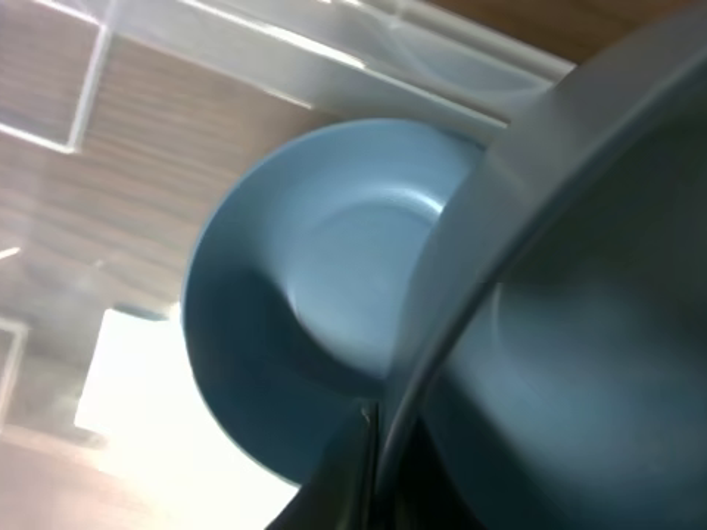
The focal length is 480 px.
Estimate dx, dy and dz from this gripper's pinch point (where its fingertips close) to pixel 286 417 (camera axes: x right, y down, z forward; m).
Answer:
(-0.035, 0.036, 0.128)

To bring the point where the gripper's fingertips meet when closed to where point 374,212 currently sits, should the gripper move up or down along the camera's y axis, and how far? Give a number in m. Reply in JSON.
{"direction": "up", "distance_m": 0.061}

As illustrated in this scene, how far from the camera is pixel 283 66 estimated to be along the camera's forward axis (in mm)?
255

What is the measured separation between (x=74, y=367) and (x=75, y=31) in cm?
18.2

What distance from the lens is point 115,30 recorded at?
0.253 meters

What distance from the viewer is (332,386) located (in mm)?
245

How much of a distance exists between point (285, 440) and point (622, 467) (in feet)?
0.439

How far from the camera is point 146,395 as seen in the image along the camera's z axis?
11.03 inches

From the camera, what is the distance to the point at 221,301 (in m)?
0.221

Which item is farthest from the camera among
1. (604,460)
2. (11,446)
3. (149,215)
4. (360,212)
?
(11,446)

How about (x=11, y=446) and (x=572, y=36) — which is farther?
(x=11, y=446)

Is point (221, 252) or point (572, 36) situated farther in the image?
point (572, 36)

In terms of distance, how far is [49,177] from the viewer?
264mm

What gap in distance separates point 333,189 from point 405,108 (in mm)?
66

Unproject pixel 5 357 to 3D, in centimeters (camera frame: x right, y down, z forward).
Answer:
(-19.8, 5.2, 28.0)

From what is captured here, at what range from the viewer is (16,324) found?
27.7 cm

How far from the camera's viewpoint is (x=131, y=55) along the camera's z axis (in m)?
0.254

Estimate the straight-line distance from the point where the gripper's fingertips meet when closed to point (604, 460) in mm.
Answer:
90

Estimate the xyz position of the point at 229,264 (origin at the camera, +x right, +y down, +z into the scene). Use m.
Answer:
(-0.057, 0.000, 0.222)

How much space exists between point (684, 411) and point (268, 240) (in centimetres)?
17.9

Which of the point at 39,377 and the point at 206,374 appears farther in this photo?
the point at 39,377

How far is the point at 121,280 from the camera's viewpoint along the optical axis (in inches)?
10.69

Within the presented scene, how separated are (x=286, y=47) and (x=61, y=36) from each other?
0.116m

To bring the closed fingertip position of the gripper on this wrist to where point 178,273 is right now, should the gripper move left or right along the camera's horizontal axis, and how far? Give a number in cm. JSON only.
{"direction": "left", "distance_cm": 10.1}

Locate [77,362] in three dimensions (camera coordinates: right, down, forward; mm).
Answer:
(-157, 56, 279)

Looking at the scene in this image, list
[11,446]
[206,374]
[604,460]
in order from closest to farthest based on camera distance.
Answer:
[604,460] < [206,374] < [11,446]

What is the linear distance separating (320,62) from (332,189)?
0.075 metres
